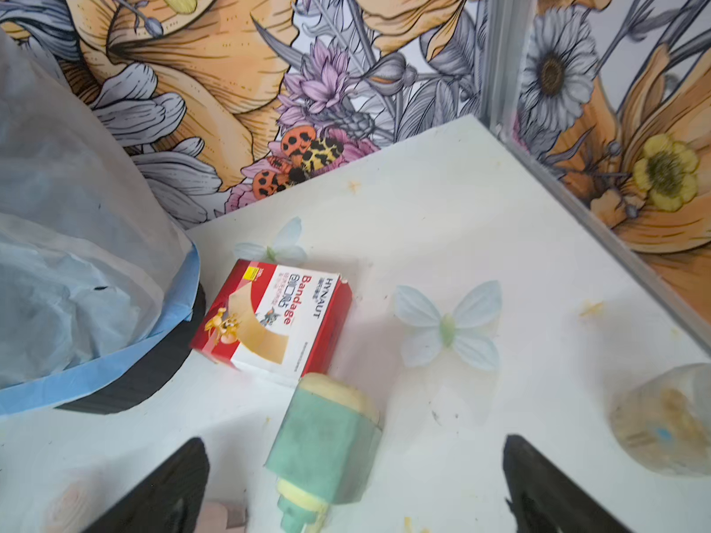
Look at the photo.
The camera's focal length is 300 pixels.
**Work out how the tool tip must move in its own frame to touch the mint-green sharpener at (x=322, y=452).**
Left by 2.0 cm, then down by 8.2 cm, then forward by 5.6 cm

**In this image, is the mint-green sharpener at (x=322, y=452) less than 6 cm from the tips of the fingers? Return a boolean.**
False

